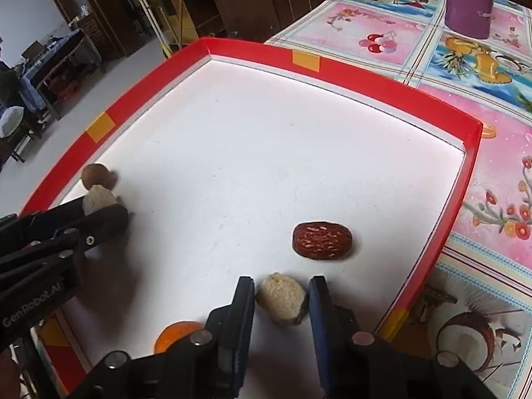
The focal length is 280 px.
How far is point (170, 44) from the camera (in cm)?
182.1
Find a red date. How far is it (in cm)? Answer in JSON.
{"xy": [321, 240], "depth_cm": 12.3}
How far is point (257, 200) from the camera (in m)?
0.16
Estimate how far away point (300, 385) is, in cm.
10.8
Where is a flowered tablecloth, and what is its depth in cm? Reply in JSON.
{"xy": [510, 152], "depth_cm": 14.5}
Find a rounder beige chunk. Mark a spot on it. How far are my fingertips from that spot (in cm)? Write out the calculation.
Where the fingertips would meet: at (281, 293), depth ≈ 12.9 cm
Rounder beige chunk: at (282, 298), depth ≈ 11.5 cm
Forward = object depth - fingertip depth = 11.5 - 12.9 = -1.4 cm
Right of the fingertips ≈ 0.0 cm
Down from the fingertips ≈ -0.2 cm
Distance = √(forward² + right² + down²) = √((-1.4)² + 0.0² + (-0.2)²) = 1.4 cm
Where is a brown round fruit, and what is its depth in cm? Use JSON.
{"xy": [95, 175], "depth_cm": 17.6}
